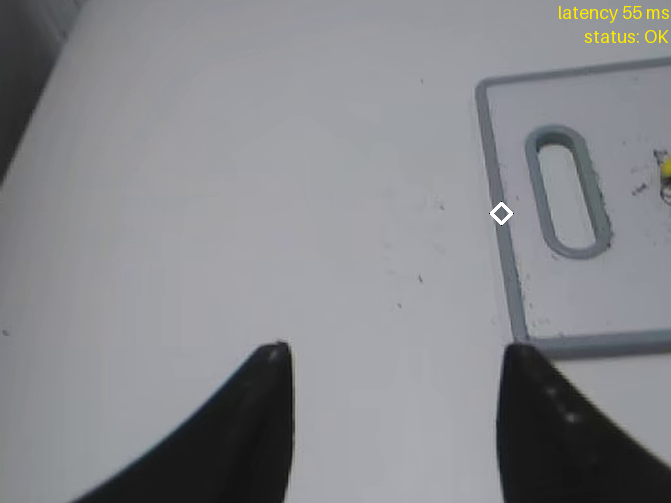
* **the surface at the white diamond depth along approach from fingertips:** 30.0 centimetres
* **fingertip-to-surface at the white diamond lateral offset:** right by 7.2 centimetres
